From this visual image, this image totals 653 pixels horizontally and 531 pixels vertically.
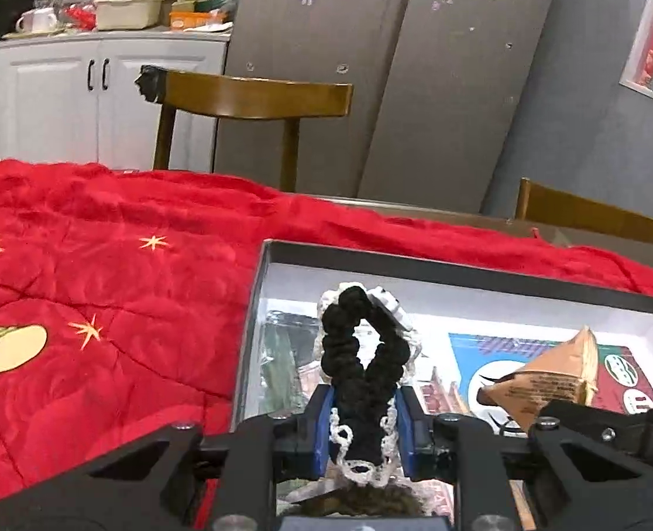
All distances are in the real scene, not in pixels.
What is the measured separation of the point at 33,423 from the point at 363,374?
15.6cm

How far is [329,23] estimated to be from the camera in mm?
1078

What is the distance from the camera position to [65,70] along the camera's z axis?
1.265 metres

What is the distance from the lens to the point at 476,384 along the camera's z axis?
0.225 meters

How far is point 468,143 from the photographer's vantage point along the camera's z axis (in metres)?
1.357

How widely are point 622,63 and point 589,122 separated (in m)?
0.220

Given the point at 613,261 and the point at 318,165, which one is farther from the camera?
the point at 318,165

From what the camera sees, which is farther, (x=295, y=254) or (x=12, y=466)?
(x=295, y=254)

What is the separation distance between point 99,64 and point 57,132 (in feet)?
1.005

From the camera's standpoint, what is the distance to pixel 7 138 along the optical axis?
1333 mm

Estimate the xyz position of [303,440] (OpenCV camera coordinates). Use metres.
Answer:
(-0.006, 0.042, 0.099)

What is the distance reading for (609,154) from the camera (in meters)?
1.025

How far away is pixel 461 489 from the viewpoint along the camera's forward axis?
67 mm

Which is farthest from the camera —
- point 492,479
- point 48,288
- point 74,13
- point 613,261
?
point 74,13

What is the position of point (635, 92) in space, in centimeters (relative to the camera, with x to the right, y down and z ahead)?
(82.7, -49.7, 91.3)

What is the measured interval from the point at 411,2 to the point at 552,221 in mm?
835

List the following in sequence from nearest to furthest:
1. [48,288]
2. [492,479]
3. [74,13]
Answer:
[492,479], [48,288], [74,13]

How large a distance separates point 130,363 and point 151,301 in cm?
4.7

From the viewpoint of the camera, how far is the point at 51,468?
0.146 m

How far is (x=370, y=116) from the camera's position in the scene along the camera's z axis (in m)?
1.255

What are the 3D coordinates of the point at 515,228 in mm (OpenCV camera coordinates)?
(209, -44, 456)

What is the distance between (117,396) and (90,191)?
198 mm
